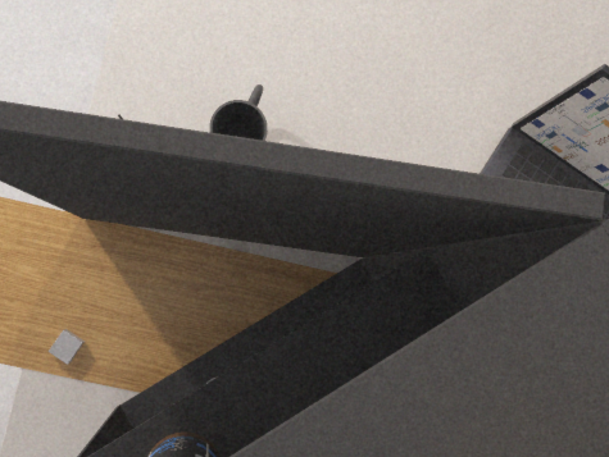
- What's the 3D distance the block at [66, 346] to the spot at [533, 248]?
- About 59.6 centimeters.
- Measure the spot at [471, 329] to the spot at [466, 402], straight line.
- roughly 3.4 centimeters
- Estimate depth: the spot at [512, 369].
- Estimated at 31.4 centimeters.
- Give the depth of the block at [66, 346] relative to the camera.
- 78.8 centimeters or so.
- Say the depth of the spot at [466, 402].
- The spot at [466, 402] sits about 31.0 centimeters away.
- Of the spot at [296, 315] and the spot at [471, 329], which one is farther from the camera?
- The spot at [296, 315] is the more distant one.
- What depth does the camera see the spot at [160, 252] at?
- 82.7 centimeters, roughly.
